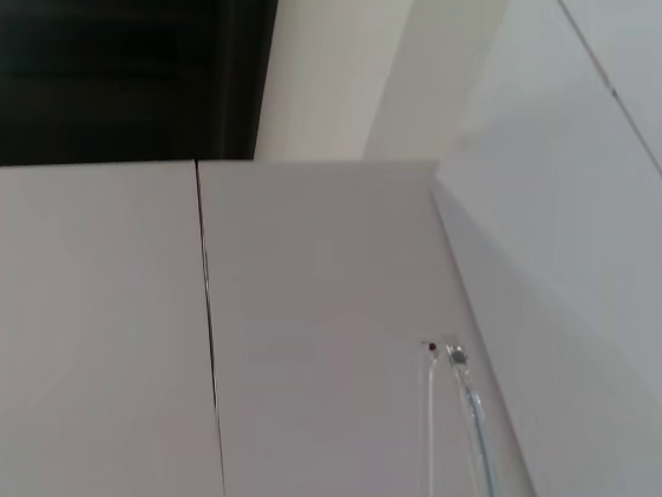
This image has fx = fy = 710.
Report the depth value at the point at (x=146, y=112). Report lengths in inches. 106.9 inches from the camera.
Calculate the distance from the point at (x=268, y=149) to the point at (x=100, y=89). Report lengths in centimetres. About 79.1 centimetres apart.
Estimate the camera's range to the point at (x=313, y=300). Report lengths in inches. That's 34.1 inches.
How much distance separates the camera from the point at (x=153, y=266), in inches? Depth: 33.6 inches.
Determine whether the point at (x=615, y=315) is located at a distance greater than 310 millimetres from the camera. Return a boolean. true
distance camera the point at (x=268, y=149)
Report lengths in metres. It's roughly 2.295 metres from the lens.
